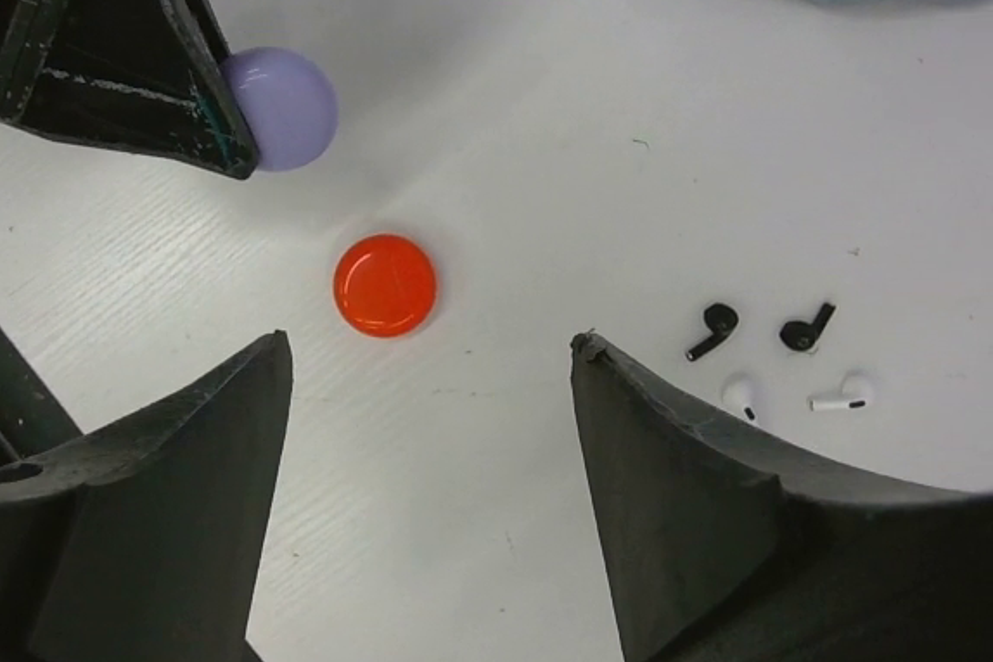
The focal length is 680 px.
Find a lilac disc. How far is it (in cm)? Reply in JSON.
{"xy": [284, 94], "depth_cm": 23.8}
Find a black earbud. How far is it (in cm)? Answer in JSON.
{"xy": [798, 336], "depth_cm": 33.6}
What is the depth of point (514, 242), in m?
0.336
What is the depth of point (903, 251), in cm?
34.7
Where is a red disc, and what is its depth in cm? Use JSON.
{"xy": [383, 277], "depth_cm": 31.6}
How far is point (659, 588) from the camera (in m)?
0.093
